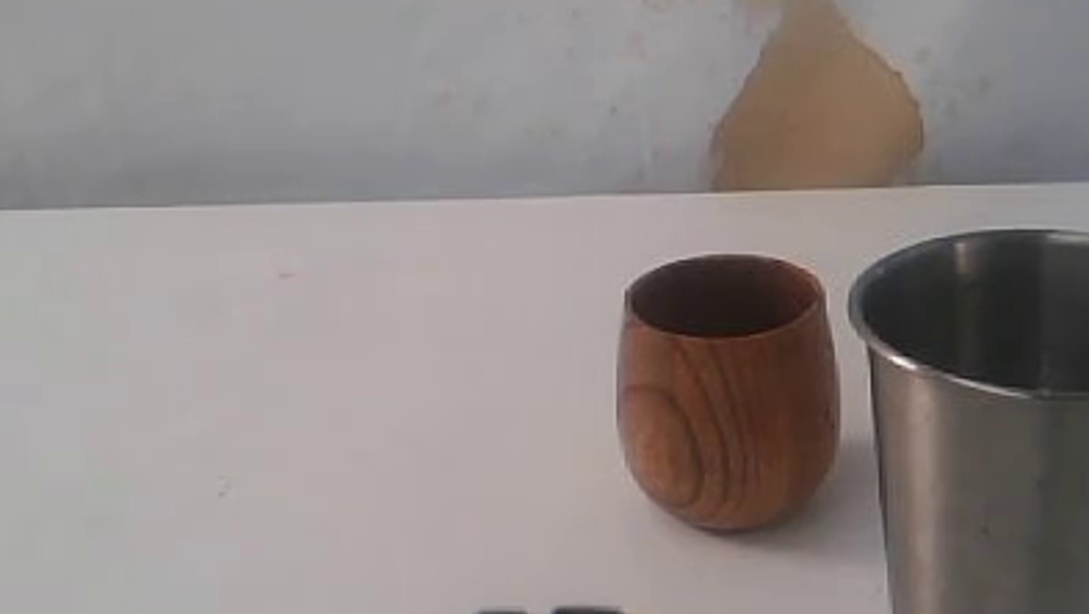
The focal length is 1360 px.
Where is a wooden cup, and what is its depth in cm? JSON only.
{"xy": [728, 394], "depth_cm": 42.1}
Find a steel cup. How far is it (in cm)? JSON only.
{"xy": [1040, 499], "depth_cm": 30.4}
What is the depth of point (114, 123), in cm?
78.2
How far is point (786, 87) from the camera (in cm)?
72.0
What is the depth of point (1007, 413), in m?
0.295
